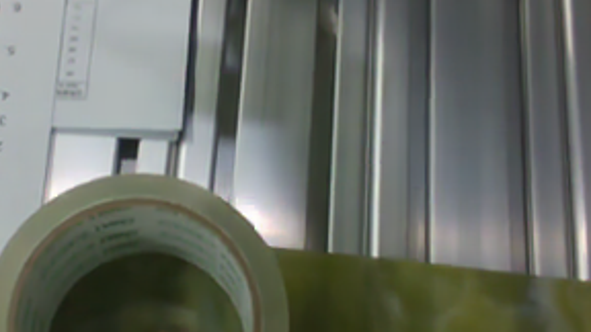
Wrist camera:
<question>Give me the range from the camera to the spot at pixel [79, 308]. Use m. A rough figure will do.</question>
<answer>0.35 meters</answer>
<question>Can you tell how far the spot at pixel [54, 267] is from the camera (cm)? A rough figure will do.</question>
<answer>32 centimeters</answer>
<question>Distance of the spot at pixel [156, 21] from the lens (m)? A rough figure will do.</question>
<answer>0.40 meters</answer>
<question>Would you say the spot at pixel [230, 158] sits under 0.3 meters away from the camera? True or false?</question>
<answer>false</answer>
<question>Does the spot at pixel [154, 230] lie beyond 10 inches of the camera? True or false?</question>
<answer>true</answer>
